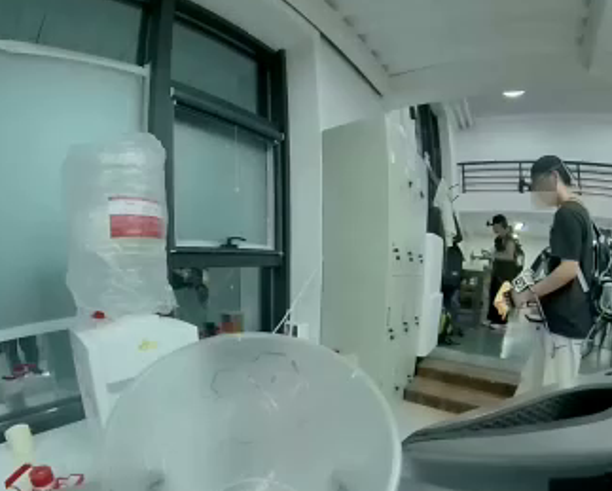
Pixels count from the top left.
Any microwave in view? No
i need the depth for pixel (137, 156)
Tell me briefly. Depth: 0.7 m.
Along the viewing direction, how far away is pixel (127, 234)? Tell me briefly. Roughly 0.6 m.
